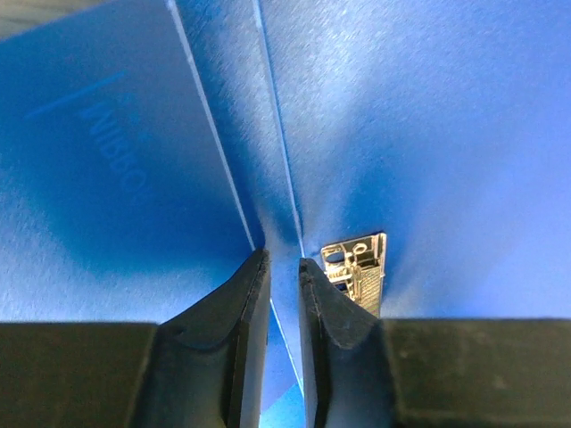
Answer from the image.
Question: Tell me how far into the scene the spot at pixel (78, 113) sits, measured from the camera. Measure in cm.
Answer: 9.4

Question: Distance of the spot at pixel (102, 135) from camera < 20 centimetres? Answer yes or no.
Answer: yes

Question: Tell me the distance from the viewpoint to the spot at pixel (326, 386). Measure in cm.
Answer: 5.6

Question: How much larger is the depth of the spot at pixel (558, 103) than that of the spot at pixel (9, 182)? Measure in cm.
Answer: 4.2

